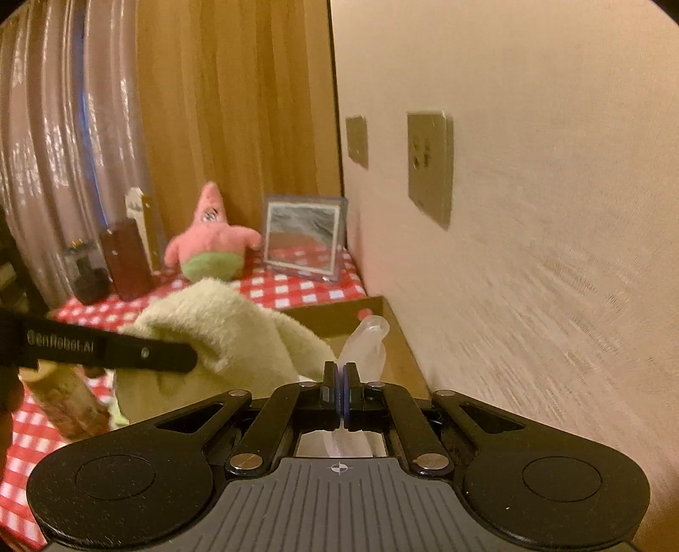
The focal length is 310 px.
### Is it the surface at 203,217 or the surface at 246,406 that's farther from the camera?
The surface at 203,217.

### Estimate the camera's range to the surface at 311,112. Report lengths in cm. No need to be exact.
68 centimeters.

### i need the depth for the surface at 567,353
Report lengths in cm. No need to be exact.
12 centimeters.

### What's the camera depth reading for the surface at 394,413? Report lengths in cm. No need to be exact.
8 centimeters.

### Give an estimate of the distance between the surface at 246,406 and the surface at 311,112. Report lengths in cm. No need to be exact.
76 centimeters.

